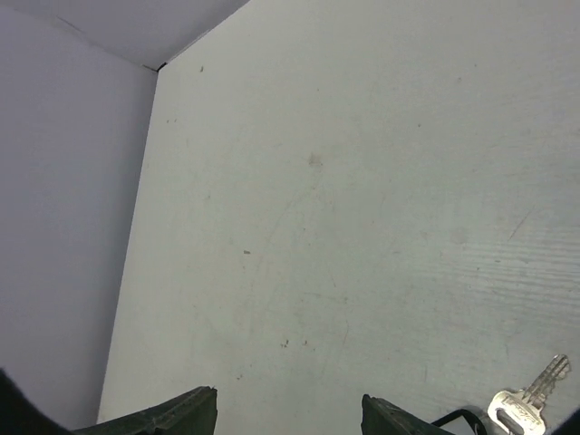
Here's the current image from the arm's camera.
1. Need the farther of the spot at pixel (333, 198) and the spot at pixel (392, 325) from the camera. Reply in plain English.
The spot at pixel (333, 198) is farther.
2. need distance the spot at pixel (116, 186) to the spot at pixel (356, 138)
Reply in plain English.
Approximately 53.1 centimeters.
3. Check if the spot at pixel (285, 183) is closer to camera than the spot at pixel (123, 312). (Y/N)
Y
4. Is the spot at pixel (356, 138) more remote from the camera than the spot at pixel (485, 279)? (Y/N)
Y
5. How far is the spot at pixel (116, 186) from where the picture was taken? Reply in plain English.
The depth is 66.2 centimeters.
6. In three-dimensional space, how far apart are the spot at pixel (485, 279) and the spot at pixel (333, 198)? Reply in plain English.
About 13.1 centimeters.
